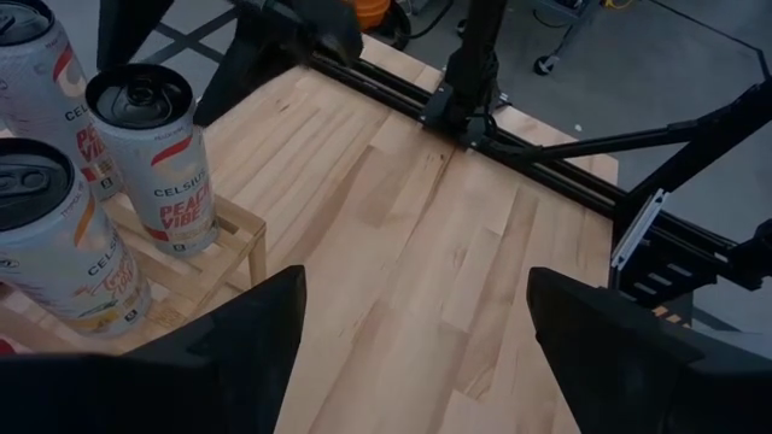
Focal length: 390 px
Looking through the wrist camera, on which side of the gripper would you not find the silver can @ column 140, row 101: left or right? Right
If this picture were rotated 90 degrees clockwise, which of the silver can @ column 140, row 101 or the white canned beverage @ column 68, row 264 would be further left? The white canned beverage
